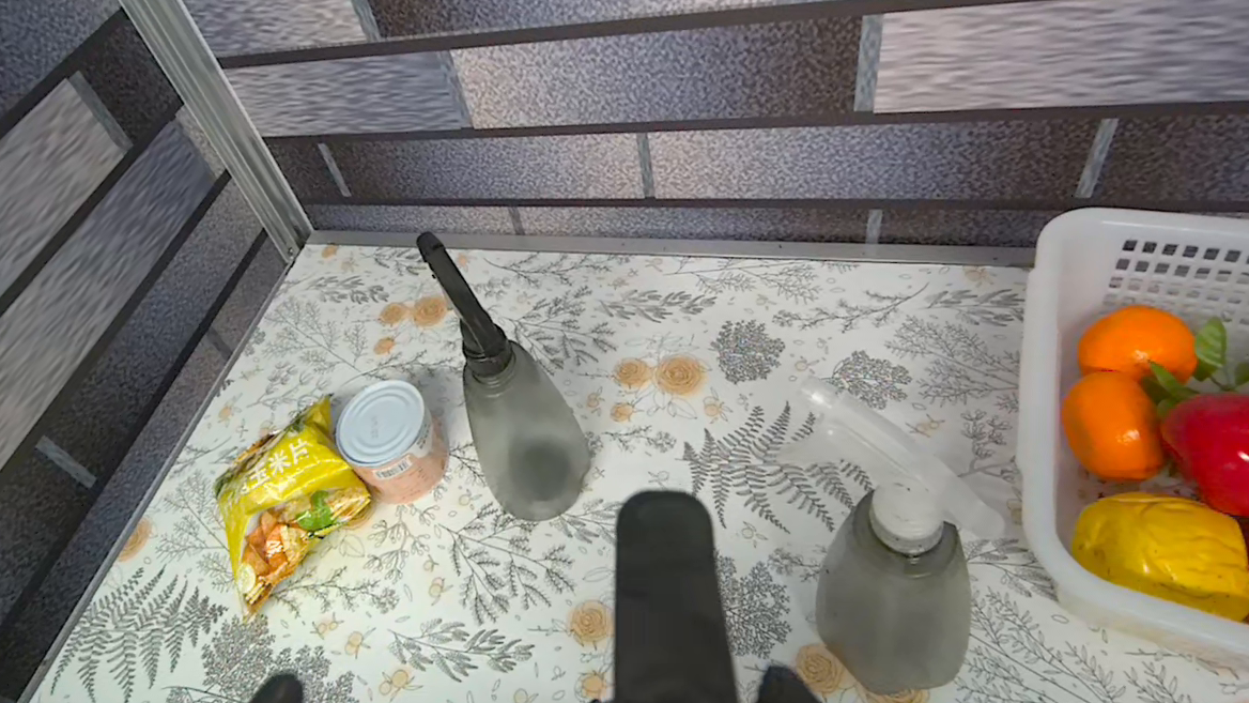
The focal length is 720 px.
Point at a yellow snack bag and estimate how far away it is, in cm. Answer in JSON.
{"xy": [288, 493], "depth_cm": 57.3}
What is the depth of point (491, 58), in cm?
65.2
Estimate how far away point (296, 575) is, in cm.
57.3
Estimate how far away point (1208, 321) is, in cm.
46.3
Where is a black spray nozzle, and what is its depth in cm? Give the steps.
Location: (487, 346)
Opposite edges: (418, 248), (501, 368)
Apparent size = √((501 − 418)² + (368 − 248)²) = 146 px
Actual size ≈ 8.9 cm
Depth = focal length × actual size ÷ apparent size = 720 × 8.9 ÷ 146 = 43.9 cm
